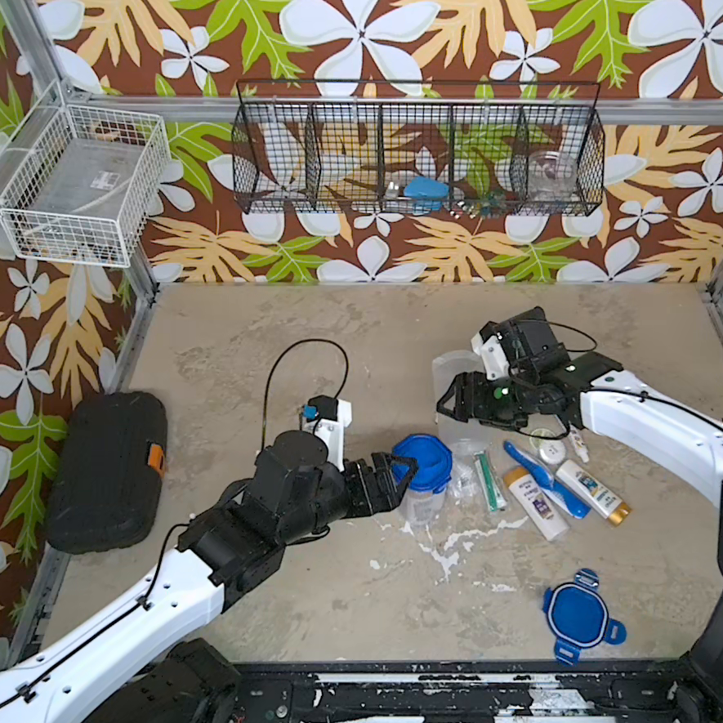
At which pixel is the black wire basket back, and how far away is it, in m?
(382, 148), 0.988 m
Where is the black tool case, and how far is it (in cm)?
(107, 471), 90.2 cm
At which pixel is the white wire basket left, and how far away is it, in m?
(80, 184), 0.868 m
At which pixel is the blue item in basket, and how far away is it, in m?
(425, 193), 0.961 m
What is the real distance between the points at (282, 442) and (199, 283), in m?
0.771
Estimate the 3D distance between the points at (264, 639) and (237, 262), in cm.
72.7
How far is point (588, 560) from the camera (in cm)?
88.5
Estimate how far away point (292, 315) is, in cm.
118.6
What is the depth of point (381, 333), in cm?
116.3
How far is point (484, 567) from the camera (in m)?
0.878
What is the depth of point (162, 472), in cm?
95.5
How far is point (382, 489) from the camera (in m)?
0.682
